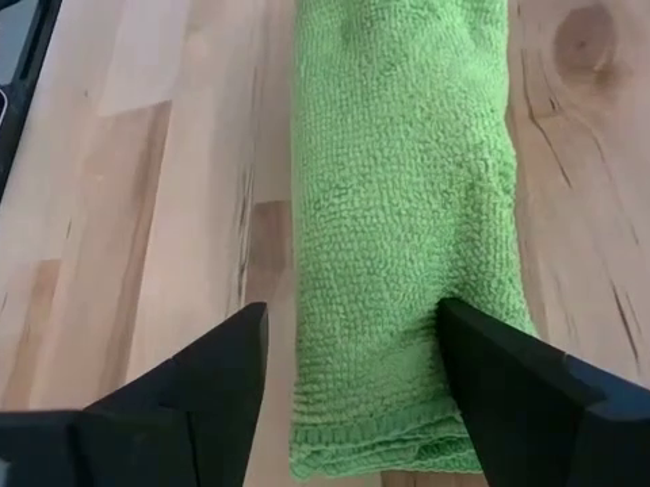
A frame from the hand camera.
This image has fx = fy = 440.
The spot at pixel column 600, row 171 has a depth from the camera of 10 cm.
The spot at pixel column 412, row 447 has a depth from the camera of 10 cm.
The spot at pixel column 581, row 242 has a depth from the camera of 10 cm.
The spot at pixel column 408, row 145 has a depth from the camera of 11 cm.
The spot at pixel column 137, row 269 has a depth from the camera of 14 cm.
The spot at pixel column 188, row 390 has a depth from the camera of 6 cm.
